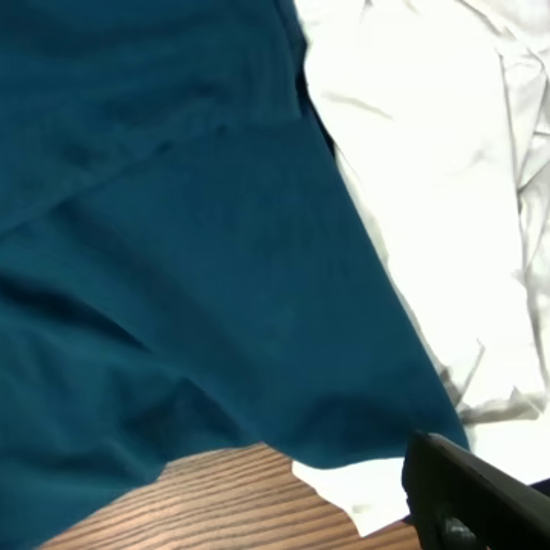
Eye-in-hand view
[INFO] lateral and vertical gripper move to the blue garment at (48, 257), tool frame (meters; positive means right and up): [-0.097, -0.045]
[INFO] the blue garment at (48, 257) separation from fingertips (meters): 0.232
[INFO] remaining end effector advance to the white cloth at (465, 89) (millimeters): 166
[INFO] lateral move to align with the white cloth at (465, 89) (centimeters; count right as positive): 11.7
